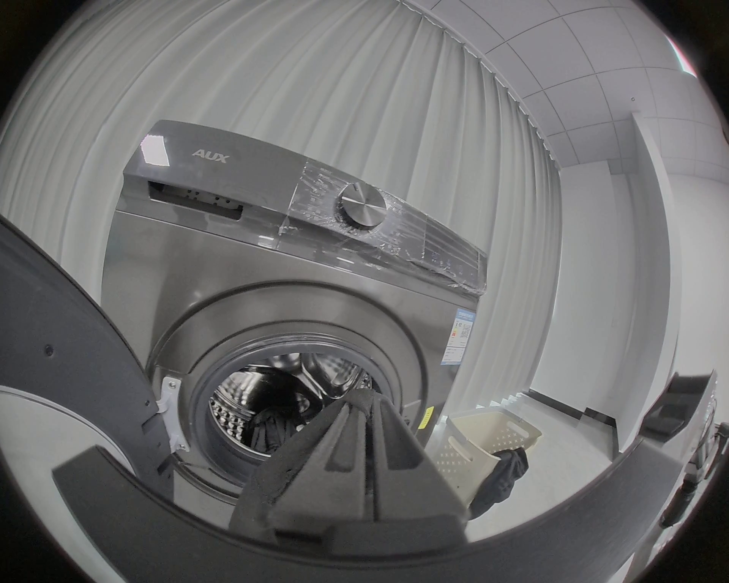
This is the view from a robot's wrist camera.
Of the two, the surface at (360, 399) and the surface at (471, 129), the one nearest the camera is the surface at (360, 399).
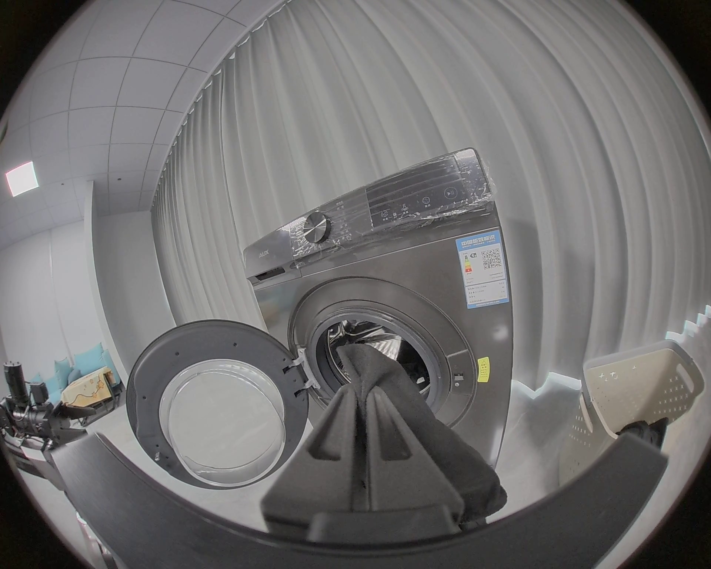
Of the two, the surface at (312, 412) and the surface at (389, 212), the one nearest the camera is the surface at (389, 212).
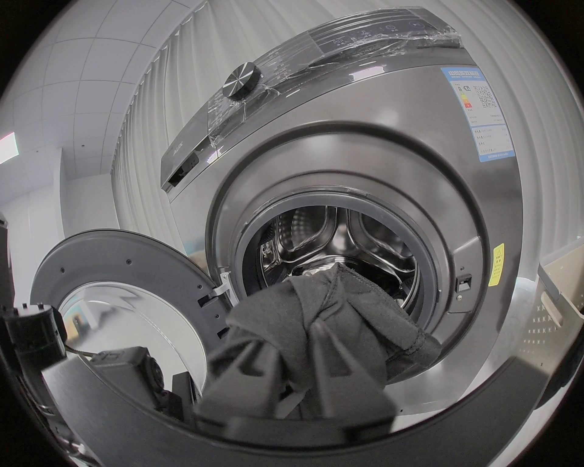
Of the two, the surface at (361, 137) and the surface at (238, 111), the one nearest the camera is the surface at (361, 137).
